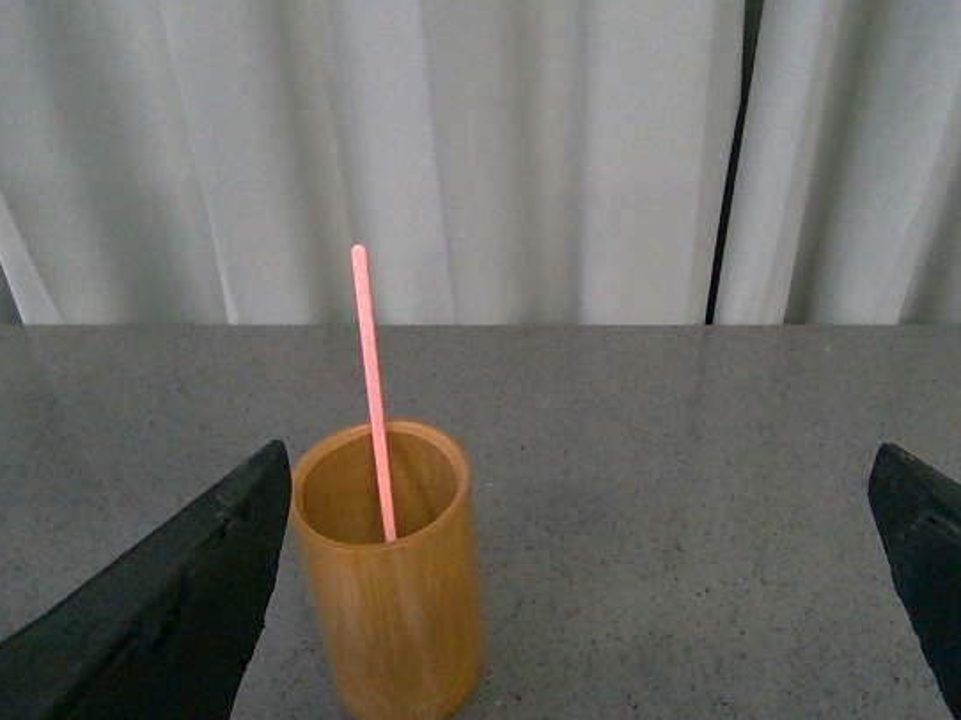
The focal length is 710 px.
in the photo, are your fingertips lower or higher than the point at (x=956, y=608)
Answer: Higher
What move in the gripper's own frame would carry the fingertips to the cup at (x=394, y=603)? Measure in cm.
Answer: Left by 5.4 cm, down by 17.8 cm and forward by 11.0 cm
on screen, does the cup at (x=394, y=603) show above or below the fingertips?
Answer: Below
